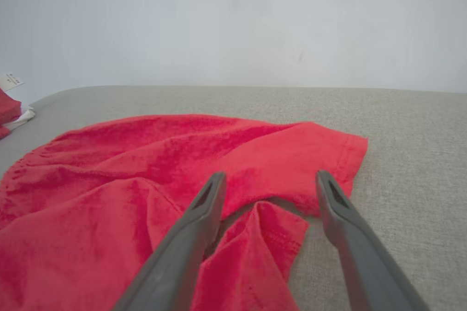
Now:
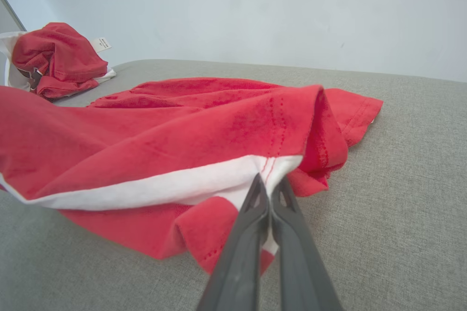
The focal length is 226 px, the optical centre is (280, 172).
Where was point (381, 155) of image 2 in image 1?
[373, 213]
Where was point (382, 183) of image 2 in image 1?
hidden
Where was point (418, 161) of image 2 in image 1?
[419, 218]
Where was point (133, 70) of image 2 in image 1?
[56, 107]
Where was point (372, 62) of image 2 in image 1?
[334, 71]
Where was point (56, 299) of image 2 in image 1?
out of view
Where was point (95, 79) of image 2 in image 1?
[5, 125]
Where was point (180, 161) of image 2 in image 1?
out of view
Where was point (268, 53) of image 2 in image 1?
[220, 68]
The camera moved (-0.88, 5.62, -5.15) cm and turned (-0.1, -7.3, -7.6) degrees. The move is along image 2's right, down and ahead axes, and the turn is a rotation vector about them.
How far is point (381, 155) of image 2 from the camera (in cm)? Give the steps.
Same point in image 1: (373, 213)
Lens distortion: small
Without the rotation = (373, 213) rotated by (0.1, 7.3, 7.6) degrees = (402, 230)
Shift in y = 230 - 155 = 75 px
Pixels from centre = 230 - 172 = 58 px
Depth = (focal length * move down - pixels from centre * move ahead) / shift = (226 * 5.62 - 58 * (-5.15)) / 75 = (1270.12 - (-298.7)) / 75 = 1568.82 / 75 = 20.9 cm
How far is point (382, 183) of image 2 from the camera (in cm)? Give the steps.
Same point in image 1: hidden, so can't triangulate
Depth ≈ 18.5 cm
